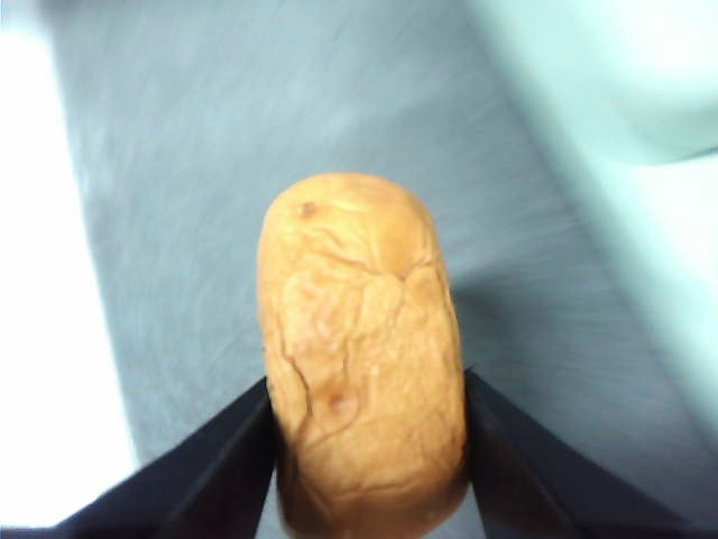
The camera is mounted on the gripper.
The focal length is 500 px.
What is the depth value of pixel 3,107?
Answer: 27.7 cm
Okay, how far behind pixel 552,426 does pixel 562,180 sit?
Answer: 3.0 cm
When you look at this photo, can you tell me which of the two, the orange-brown potato located at 359,338 or pixel 616,402, is positioned farther away from the camera that took it?
Answer: Pixel 616,402
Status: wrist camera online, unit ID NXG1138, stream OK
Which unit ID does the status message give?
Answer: NXG1138
How far off is pixel 273,469 from whoever took this picture?
Answer: 11.0 cm
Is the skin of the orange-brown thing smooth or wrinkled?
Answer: Wrinkled and creased
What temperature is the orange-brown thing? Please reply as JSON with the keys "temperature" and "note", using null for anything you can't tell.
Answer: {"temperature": null, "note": "The photo can't show how warm or cold it is."}
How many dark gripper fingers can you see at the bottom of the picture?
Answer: Two
